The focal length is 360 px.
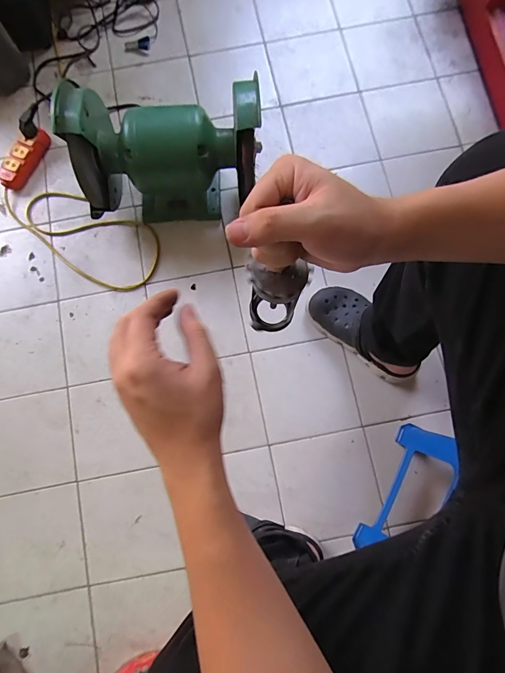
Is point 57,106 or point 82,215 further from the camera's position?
point 82,215

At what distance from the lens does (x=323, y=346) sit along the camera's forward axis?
2.570 feet

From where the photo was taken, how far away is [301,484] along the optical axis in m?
0.72

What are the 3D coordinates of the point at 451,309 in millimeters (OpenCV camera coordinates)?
(202, -26, 380)

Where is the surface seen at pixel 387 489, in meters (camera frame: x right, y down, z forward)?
(0.267, 0.308, 0.707)

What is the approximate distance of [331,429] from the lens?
741 millimetres

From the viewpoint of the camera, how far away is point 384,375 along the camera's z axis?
0.74 metres

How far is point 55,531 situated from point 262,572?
623 millimetres

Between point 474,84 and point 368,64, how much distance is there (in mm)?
262

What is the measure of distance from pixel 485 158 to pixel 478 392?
23.5 cm

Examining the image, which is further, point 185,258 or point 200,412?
point 185,258

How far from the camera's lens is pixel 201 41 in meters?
0.98

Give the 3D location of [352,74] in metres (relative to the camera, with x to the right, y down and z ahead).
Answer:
(0.249, -0.651, 0.966)

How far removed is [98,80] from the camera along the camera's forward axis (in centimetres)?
95.9

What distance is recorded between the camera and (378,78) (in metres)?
0.96

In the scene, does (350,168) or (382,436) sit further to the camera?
(350,168)

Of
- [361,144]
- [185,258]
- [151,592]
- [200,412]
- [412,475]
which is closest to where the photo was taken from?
[200,412]

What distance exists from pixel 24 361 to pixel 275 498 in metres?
0.62

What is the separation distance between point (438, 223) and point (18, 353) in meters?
0.84

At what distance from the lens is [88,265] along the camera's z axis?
0.83 metres

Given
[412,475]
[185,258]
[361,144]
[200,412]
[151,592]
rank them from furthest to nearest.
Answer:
[361,144] → [185,258] → [412,475] → [151,592] → [200,412]

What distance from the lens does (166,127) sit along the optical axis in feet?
2.20

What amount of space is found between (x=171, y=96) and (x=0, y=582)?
3.800 ft
